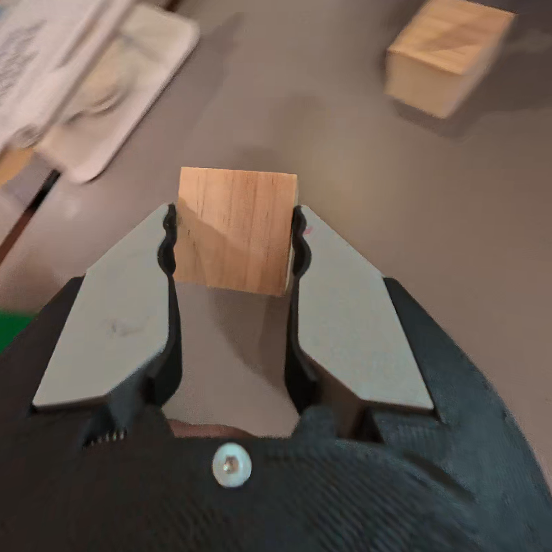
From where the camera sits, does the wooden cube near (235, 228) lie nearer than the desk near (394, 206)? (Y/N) Y
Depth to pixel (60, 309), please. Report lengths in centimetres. That's 7.7 cm.
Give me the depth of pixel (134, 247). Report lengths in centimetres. The depth is 9.9 cm.
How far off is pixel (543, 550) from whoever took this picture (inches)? I'd estimate 2.2 in.
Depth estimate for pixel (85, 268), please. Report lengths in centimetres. Roughly 33.0 cm from the viewpoint.
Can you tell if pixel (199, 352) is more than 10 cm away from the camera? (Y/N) Y
